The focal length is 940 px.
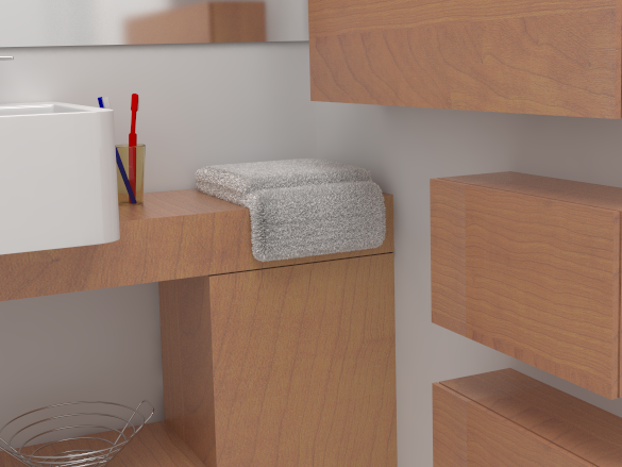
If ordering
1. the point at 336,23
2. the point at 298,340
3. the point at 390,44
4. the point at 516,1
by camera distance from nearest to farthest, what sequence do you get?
1. the point at 516,1
2. the point at 390,44
3. the point at 336,23
4. the point at 298,340

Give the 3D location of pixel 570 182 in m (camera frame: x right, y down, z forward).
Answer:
(0.40, -0.08, 1.48)

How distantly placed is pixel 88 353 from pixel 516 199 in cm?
115

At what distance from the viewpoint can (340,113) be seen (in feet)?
7.13

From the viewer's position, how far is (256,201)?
184cm

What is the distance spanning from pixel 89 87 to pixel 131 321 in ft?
1.77

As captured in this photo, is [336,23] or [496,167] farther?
[336,23]

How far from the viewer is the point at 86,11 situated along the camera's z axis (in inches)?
78.7

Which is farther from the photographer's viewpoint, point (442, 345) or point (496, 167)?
point (442, 345)

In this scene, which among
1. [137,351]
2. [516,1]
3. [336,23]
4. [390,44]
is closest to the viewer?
[516,1]

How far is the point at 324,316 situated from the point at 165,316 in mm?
400

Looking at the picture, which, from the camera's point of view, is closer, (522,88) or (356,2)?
(522,88)

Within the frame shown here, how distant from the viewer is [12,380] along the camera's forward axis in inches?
81.3

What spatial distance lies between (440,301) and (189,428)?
29.1 inches

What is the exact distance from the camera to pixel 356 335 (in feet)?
6.60

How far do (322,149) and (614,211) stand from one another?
1142 millimetres

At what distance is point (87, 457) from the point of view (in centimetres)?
200

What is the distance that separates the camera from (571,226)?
4.17 ft

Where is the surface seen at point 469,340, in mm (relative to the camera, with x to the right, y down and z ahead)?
(298, 201, 1806)

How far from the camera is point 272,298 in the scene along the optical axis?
6.27ft

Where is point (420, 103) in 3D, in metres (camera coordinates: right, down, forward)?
(0.18, -0.22, 1.57)

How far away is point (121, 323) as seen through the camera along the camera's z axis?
2.15 metres

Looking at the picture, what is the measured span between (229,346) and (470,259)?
60 cm
